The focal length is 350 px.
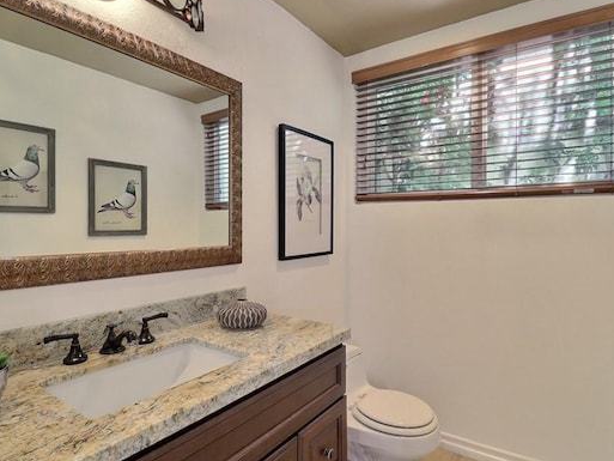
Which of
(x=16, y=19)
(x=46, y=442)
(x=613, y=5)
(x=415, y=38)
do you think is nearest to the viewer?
(x=46, y=442)

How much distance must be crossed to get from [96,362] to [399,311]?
5.63 feet

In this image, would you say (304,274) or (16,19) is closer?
(16,19)

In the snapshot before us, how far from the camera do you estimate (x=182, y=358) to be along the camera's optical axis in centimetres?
124

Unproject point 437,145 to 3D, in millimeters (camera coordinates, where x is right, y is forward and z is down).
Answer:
(781, 2131, -507)

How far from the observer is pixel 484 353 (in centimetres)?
198

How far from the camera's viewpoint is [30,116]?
100 centimetres

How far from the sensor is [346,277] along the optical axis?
2.44 meters

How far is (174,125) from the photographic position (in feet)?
4.55

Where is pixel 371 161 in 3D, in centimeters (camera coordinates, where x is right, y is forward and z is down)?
(43, 237, -46)

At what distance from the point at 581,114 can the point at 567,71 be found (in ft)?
0.75

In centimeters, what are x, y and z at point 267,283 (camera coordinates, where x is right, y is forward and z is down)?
(-20, 180, 27)

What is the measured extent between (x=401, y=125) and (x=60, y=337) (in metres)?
2.05

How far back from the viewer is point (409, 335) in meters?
2.21

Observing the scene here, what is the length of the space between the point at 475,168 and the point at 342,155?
833mm

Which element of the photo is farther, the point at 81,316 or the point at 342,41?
the point at 342,41

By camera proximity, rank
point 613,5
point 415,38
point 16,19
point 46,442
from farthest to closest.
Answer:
point 415,38, point 613,5, point 16,19, point 46,442

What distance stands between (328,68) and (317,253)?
1175 mm

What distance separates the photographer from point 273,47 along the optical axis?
183 centimetres

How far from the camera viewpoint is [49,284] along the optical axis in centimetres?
102

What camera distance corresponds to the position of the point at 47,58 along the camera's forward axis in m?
1.04

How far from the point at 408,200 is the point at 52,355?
1897 mm

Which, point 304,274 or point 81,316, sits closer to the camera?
point 81,316
